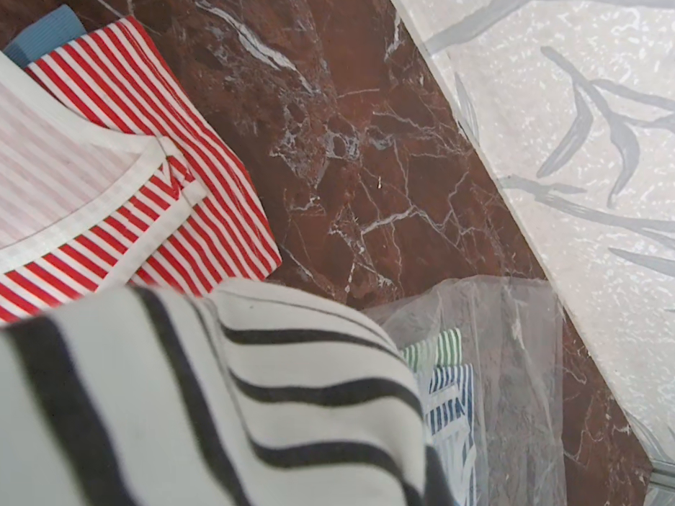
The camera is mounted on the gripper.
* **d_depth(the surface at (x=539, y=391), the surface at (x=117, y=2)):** 26.9 centimeters
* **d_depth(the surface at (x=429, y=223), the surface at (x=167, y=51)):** 15.5 centimeters
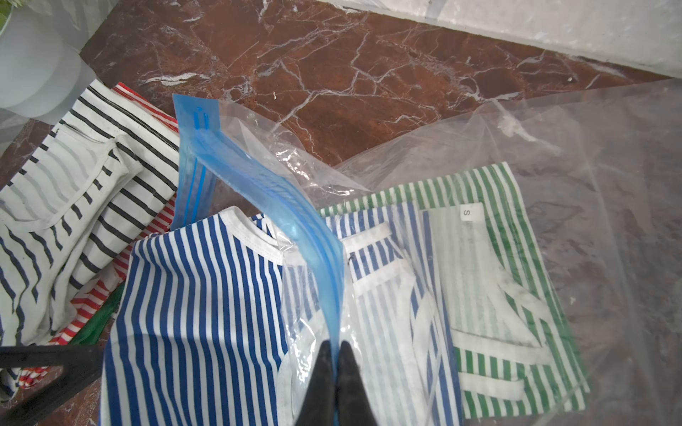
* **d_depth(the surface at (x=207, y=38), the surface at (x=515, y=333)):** 18.6 centimeters
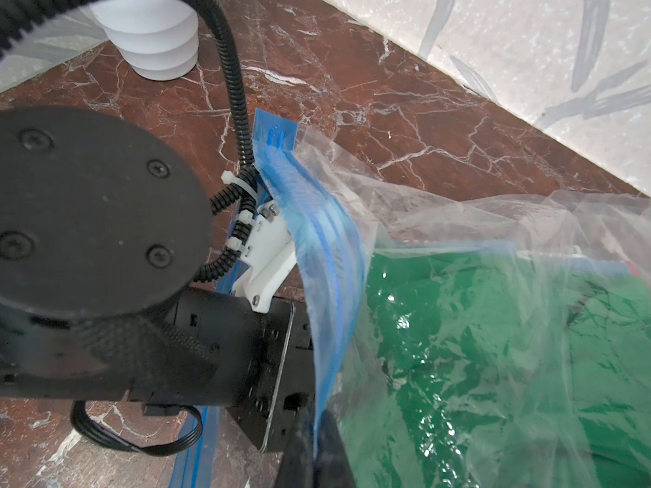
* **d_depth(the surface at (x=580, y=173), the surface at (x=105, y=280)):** 34.0 centimeters
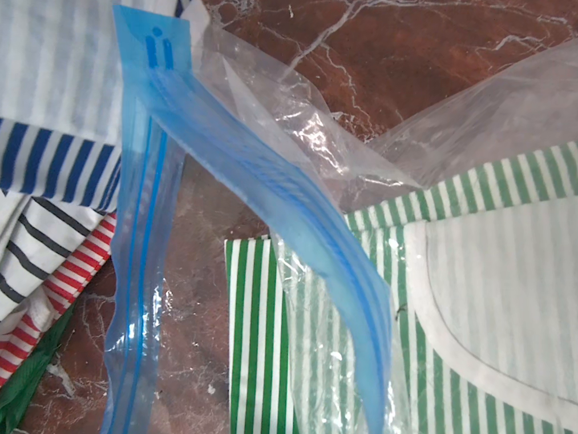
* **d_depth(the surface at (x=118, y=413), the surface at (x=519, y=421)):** 12.8 centimeters
